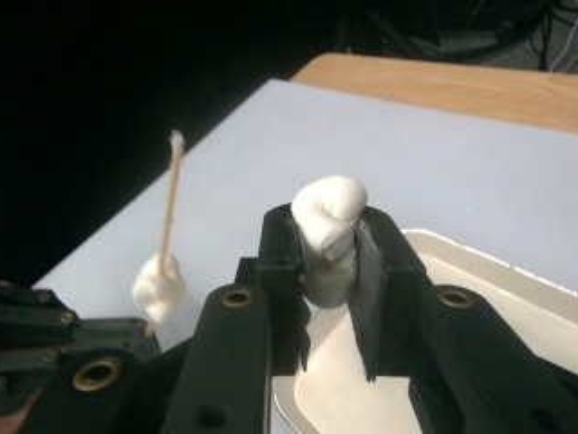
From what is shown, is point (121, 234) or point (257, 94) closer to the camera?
point (121, 234)

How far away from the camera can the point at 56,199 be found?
80.7cm

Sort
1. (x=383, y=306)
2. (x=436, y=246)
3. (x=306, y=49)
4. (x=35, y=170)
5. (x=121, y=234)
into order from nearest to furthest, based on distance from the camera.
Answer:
(x=383, y=306) < (x=436, y=246) < (x=121, y=234) < (x=35, y=170) < (x=306, y=49)

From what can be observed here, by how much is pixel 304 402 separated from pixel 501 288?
0.457ft

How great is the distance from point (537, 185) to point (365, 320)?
0.253m

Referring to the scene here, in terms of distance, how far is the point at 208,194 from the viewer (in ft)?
1.416

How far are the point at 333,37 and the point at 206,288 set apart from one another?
3.919 feet

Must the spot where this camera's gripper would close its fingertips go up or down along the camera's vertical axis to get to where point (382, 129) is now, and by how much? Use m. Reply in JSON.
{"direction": "up", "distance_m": 0.093}

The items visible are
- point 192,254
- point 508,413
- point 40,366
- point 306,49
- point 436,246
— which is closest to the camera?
point 508,413

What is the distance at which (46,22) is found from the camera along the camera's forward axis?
717mm

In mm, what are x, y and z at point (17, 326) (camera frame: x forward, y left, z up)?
(196, 138, -55)

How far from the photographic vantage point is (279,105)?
497mm

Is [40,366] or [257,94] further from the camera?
[257,94]

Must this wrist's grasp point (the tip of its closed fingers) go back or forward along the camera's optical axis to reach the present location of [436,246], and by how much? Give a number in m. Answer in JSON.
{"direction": "forward", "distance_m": 0.153}

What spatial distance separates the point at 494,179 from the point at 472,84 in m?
0.160

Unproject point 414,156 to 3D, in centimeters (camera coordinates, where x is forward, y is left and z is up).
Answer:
(34.5, -11.0, 5.3)

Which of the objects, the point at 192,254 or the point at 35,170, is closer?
the point at 192,254

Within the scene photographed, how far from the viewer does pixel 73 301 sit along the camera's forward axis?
0.403 meters

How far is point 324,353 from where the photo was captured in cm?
25.8

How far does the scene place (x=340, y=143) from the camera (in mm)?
398

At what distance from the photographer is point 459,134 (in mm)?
341

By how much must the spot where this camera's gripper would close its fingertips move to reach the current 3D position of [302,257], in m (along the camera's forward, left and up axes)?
(-0.023, 0.005, -0.003)

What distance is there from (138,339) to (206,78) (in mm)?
890

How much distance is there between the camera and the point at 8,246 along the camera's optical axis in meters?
0.766

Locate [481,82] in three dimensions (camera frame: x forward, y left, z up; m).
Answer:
(0.405, -0.198, 0.139)

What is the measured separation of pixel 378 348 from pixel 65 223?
901 mm

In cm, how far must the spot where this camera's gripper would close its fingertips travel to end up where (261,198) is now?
28.2
